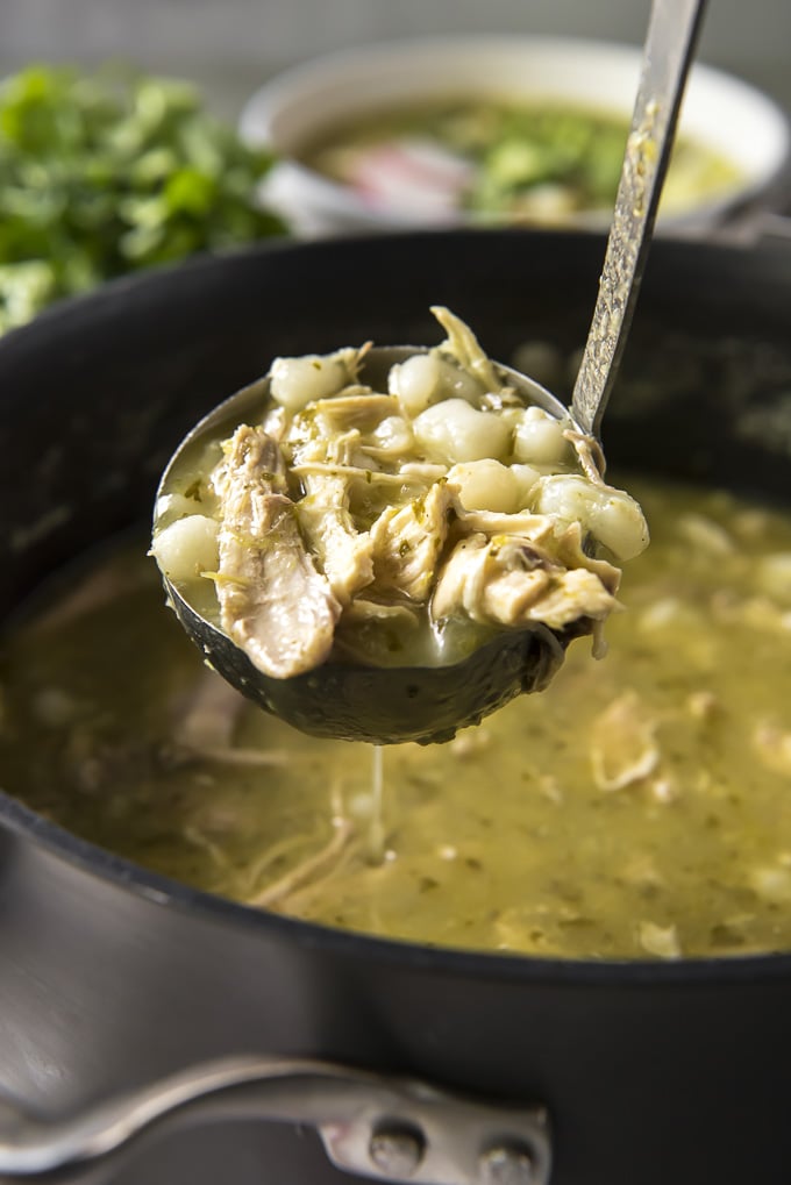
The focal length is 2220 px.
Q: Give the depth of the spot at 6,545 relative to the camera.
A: About 63.2 centimeters from the camera.
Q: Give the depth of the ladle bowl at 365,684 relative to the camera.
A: About 44.7 centimeters from the camera.
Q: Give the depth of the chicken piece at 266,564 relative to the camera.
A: About 45.8 centimeters from the camera.
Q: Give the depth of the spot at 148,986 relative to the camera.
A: About 44.4 centimeters from the camera.
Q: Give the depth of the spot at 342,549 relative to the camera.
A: About 45.6 centimeters from the camera.
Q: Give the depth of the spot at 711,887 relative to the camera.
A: About 56.4 centimeters from the camera.
